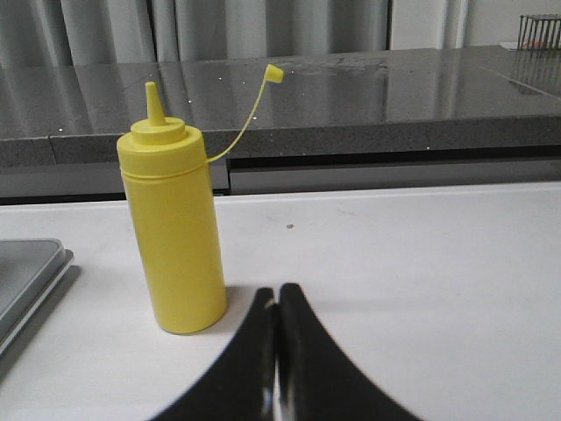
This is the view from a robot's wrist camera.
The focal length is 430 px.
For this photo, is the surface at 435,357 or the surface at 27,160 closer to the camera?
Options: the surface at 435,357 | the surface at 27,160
the surface at 435,357
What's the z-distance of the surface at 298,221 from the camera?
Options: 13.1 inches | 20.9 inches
20.9 inches
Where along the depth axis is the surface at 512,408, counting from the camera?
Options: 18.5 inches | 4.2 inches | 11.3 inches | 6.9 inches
11.3 inches
